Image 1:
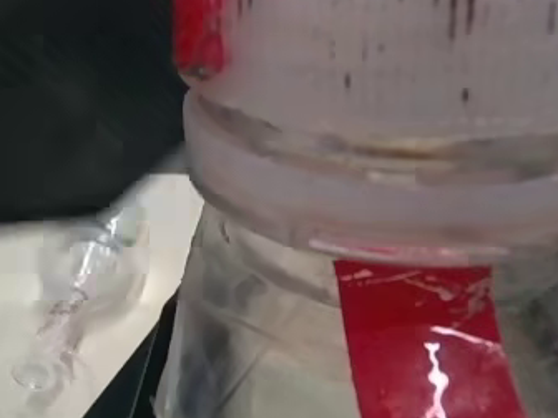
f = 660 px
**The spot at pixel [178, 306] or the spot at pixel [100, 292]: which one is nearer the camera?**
The spot at pixel [178, 306].

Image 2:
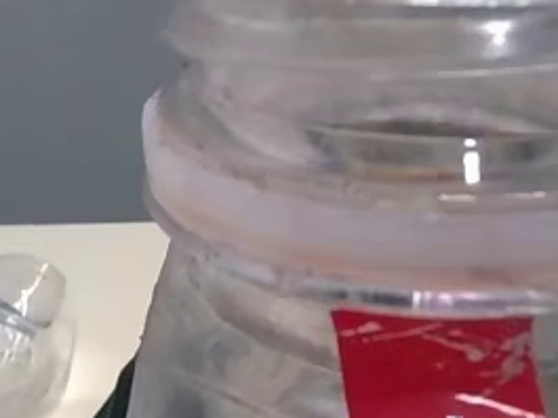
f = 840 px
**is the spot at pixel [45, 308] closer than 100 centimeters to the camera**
Yep.

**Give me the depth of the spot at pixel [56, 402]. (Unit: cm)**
About 42.4 centimeters.

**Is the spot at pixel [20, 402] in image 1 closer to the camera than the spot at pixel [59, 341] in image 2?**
Yep.

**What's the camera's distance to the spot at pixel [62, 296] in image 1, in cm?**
About 42.5 centimeters.

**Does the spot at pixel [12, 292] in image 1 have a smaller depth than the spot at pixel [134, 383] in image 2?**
Nope.

